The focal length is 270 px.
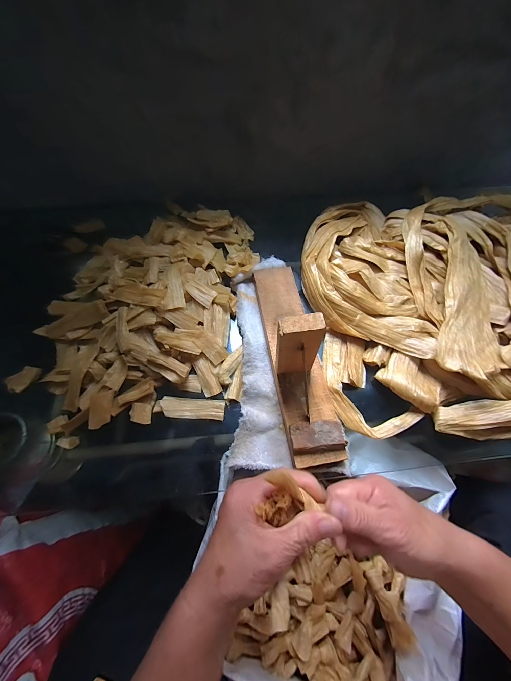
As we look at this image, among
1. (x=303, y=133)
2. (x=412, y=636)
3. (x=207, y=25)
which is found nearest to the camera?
(x=412, y=636)

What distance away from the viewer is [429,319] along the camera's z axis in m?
0.36

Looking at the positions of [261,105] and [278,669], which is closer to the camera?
[278,669]

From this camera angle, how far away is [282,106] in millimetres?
413

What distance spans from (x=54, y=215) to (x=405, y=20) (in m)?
0.60

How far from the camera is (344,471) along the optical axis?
0.970 ft

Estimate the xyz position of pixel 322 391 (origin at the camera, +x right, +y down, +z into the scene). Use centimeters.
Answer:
(8.0, 6.1, 32.5)

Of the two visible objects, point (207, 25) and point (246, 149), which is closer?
point (207, 25)

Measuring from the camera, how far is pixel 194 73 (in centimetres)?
37.2

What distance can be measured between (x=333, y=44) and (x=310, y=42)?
0.03 metres

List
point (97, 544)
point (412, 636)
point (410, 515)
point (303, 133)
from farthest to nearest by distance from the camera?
point (303, 133) > point (97, 544) > point (412, 636) > point (410, 515)

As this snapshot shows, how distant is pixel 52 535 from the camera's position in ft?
1.11

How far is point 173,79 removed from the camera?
1.250 feet

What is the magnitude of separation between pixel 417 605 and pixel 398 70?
2.299 feet

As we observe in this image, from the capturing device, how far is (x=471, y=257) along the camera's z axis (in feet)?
1.33

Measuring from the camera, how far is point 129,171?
0.47 meters

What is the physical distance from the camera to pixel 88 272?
0.42 m

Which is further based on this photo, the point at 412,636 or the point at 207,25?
the point at 207,25

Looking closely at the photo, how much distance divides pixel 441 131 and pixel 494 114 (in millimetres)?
98

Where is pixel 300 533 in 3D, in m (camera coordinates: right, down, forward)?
(0.034, 0.145, 0.203)

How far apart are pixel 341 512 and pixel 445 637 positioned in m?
0.26

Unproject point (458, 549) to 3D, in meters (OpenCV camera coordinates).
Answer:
(0.162, 0.167, 0.217)

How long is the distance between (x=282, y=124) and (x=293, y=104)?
0.03 metres
